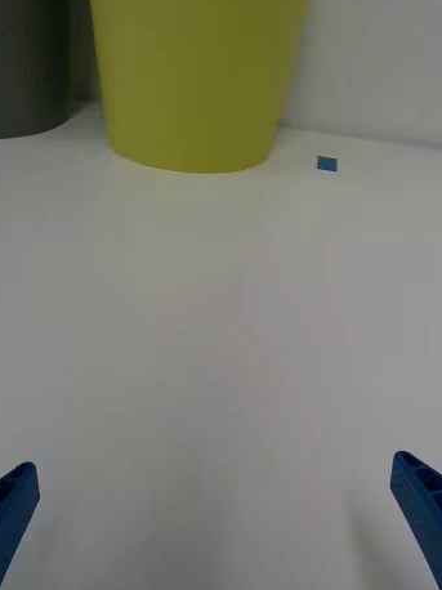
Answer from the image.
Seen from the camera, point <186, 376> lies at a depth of 0.231 metres.
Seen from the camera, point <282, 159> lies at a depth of 0.497 metres.
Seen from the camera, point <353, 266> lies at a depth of 0.336 metres.
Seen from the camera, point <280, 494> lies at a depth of 0.184 metres.
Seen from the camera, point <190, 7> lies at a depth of 0.364 metres.
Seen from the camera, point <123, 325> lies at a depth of 0.257 metres.
